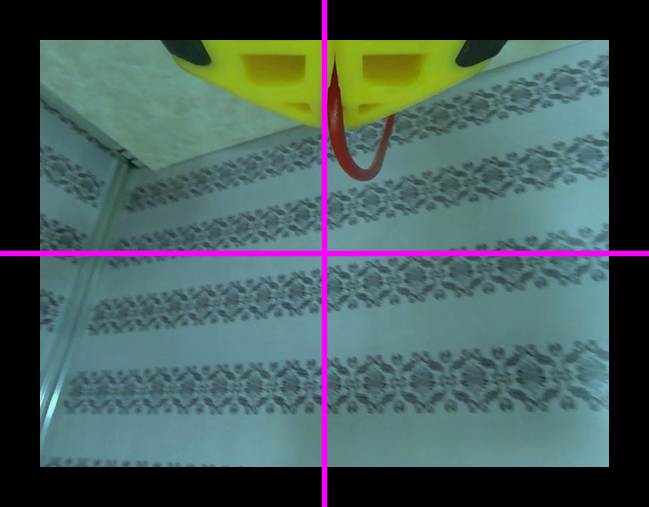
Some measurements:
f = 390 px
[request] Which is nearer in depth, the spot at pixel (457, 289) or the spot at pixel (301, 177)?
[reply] The spot at pixel (457, 289).
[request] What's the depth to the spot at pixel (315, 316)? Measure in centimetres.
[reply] 57 centimeters.
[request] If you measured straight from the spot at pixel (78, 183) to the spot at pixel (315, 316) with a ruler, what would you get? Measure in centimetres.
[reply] 60 centimeters.
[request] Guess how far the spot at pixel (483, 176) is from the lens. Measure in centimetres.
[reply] 54 centimeters.
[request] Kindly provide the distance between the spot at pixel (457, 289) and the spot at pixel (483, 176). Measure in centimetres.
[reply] 17 centimeters.
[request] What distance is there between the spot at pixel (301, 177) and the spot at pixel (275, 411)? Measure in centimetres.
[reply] 38 centimeters.
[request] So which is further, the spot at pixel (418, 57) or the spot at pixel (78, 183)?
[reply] The spot at pixel (78, 183).
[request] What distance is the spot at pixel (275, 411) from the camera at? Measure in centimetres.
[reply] 53 centimeters.
